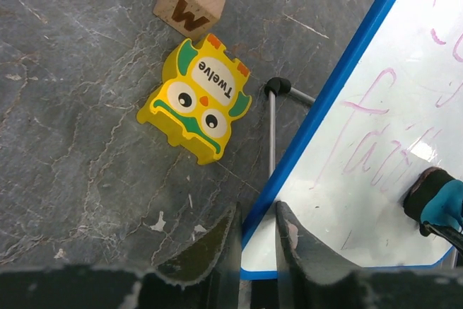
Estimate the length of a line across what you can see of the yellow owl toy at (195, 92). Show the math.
Actual span ≈ 5.0 cm
Opposite edges: (162, 74), (239, 117)
Apparent span = √((239 - 162)² + (117 - 74)²) = 88 px
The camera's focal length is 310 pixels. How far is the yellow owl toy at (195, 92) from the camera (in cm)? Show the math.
Depth = focal length · actual span / apparent span = 310 · 5.0 / 88 = 17.6 cm
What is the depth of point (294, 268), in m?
0.07
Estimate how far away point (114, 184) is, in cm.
15.0
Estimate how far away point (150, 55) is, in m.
0.17
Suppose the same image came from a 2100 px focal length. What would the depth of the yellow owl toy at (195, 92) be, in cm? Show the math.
Depth = focal length · actual span / apparent span = 2100 · 5.0 / 88 = 119.3 cm
